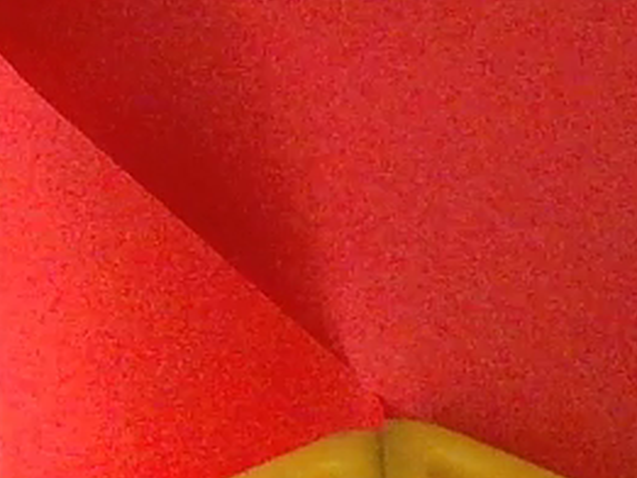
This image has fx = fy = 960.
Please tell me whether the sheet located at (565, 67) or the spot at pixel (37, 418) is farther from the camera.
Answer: The spot at pixel (37, 418).
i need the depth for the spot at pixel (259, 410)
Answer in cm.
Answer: Close to 11 cm.
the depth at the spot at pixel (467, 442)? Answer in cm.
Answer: That's 9 cm.
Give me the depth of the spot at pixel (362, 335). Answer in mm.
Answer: About 102 mm.
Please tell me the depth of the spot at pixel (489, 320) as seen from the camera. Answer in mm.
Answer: Maybe 95 mm.
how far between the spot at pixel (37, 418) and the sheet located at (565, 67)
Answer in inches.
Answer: Around 3 in, point to point.
